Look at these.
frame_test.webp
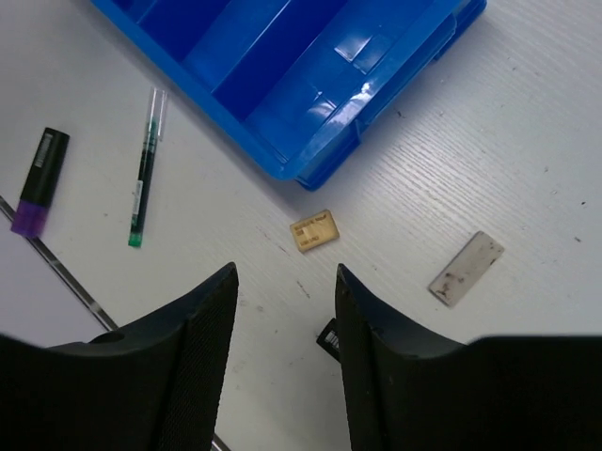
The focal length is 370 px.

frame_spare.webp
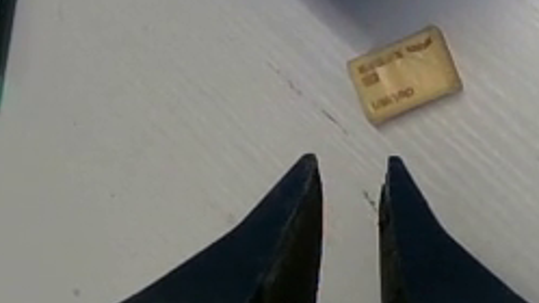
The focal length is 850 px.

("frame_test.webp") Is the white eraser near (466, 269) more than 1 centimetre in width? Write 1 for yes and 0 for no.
1

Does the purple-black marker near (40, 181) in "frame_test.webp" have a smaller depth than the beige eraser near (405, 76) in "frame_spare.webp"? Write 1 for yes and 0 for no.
0

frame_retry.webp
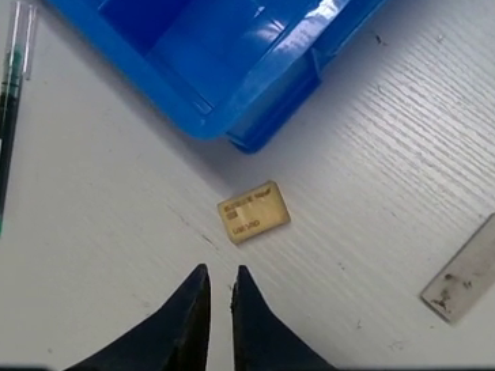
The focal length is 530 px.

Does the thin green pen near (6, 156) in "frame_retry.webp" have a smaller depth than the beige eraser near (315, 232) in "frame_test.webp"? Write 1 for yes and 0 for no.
0

